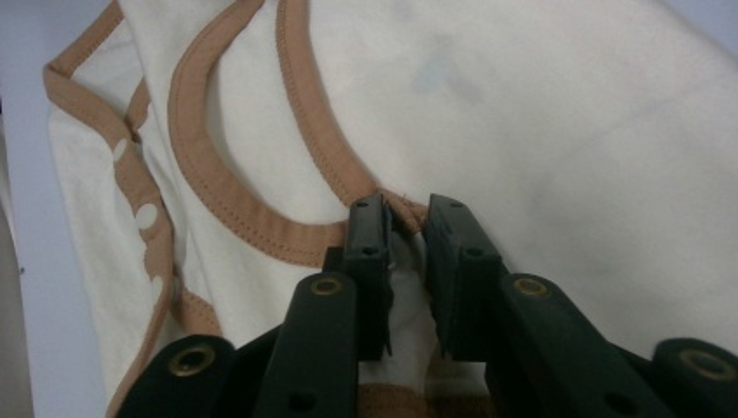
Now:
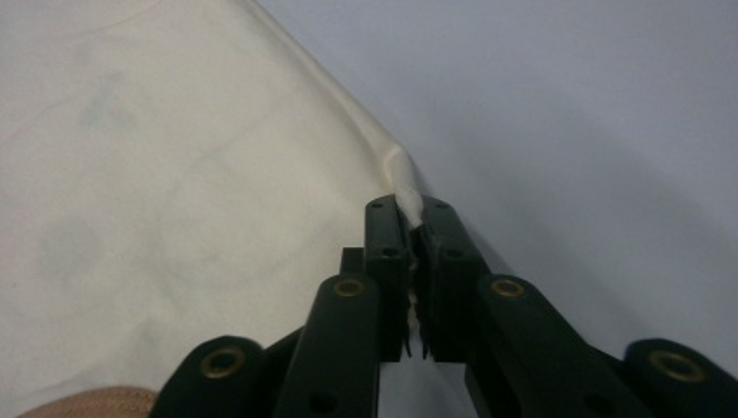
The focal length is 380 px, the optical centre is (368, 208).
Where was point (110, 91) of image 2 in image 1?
[443, 55]
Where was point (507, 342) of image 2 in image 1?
on the gripper
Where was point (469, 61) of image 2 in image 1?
out of view
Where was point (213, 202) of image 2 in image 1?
[599, 202]
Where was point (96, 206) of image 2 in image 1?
[451, 185]
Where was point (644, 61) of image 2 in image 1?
out of view
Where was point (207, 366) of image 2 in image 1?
on the gripper
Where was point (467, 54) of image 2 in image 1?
out of view
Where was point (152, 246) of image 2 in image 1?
[529, 242]
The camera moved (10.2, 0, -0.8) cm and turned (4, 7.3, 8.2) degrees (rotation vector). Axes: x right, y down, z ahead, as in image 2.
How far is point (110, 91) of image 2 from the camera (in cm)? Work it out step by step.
In image 1: (443, 55)
Lens distortion: small
Corrected for the turn = (443, 55) rotated by (-4, -7.3, -8.2) degrees = (373, 81)
Shift in x = 373 − 110 = 263 px
Pixels from centre = 373 − 368 = 5 px
Depth = (focal length × move right − pixels from centre × move ahead) / shift = (380 × 10.2 − 5 × (-0.8)) / 263 = (3876 − (-4)) / 263 = 3880 / 263 = 14.8 cm
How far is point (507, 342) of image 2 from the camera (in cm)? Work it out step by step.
In image 1: it moves with the camera, so can't triangulate
Depth ≈ 5.8 cm
